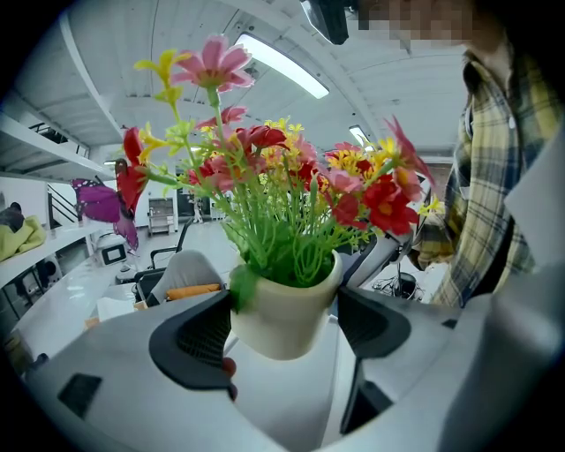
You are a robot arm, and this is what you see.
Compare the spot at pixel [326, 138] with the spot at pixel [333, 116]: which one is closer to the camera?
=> Out of the spot at pixel [326, 138] and the spot at pixel [333, 116], closest to the camera is the spot at pixel [333, 116].
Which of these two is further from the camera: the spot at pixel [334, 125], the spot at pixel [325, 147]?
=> Between the spot at pixel [334, 125] and the spot at pixel [325, 147], the more distant from the lens is the spot at pixel [325, 147].
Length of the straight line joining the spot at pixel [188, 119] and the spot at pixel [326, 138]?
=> As the crow flies, the spot at pixel [188, 119] to the spot at pixel [326, 138] is 3.82 m.
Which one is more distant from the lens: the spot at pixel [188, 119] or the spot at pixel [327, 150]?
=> When the spot at pixel [188, 119] and the spot at pixel [327, 150] are compared by camera distance, the farther is the spot at pixel [327, 150].
